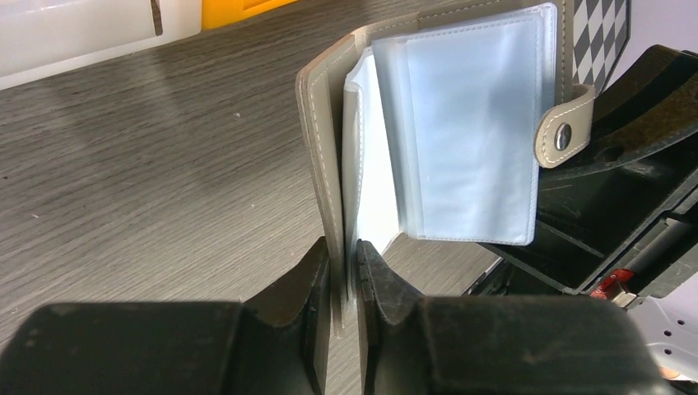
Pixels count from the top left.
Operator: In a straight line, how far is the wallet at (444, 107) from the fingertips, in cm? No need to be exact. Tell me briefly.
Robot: The separation between the fingertips and the wallet at (444, 107) measures 7 centimeters.
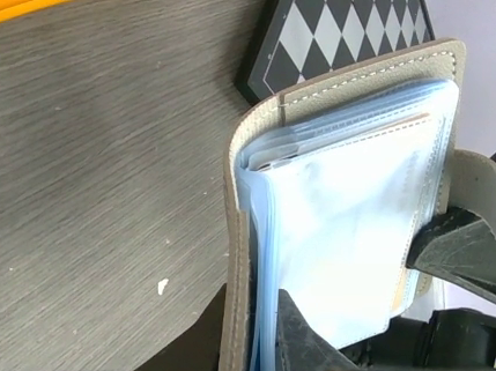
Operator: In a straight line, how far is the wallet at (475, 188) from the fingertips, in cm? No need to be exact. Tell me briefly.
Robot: The separation between the fingertips and the wallet at (475, 188) measures 8 centimeters.
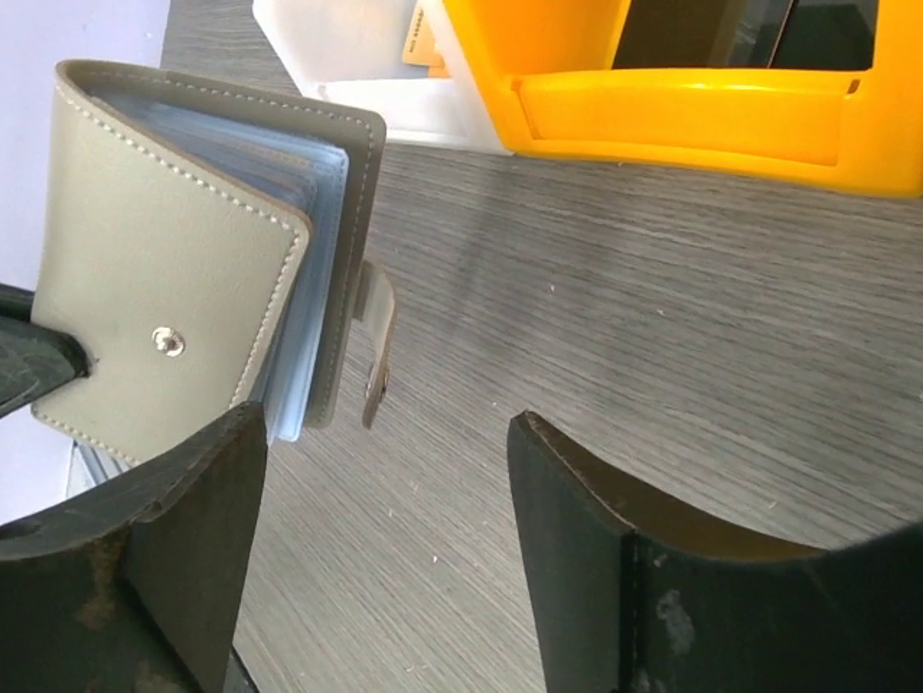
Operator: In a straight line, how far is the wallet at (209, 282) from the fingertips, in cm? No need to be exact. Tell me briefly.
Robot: The separation between the fingertips and the wallet at (209, 282) measures 5 centimeters.
